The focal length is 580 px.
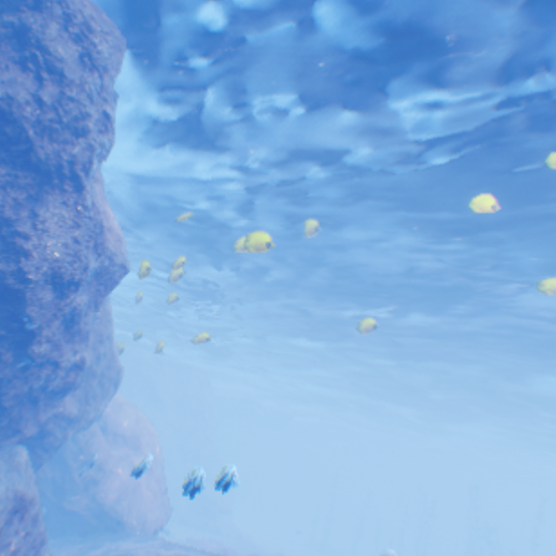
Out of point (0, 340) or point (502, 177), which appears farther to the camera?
point (502, 177)

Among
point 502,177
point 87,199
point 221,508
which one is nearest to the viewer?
point 87,199

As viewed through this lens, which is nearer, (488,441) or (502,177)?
(502,177)

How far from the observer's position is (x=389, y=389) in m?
43.0

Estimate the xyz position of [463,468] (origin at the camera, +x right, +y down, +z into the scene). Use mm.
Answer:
(23973, 25449, 82138)

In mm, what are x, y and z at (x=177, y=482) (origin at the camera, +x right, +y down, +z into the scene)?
(-8522, 16973, 47294)

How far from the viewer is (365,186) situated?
1685cm

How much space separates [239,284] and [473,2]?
18446 millimetres

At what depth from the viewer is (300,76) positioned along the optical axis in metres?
12.9

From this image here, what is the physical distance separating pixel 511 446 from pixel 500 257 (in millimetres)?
41223

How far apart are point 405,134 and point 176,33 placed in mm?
5847

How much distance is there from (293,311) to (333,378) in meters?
15.4

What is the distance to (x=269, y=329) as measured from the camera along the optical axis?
112 feet

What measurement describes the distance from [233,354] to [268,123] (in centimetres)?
3058

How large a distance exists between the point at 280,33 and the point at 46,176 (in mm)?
5505

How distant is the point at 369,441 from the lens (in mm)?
77607

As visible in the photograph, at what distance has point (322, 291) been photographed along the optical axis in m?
26.0

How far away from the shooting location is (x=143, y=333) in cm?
4327

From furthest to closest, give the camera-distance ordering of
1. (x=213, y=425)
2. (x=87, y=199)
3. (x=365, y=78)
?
(x=213, y=425) > (x=365, y=78) > (x=87, y=199)

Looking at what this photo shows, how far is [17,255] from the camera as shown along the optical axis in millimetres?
10421

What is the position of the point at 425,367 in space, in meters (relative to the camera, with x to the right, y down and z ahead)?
(8.14, 5.12, 34.87)

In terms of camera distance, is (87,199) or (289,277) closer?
(87,199)

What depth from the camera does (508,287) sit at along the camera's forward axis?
71.3 ft
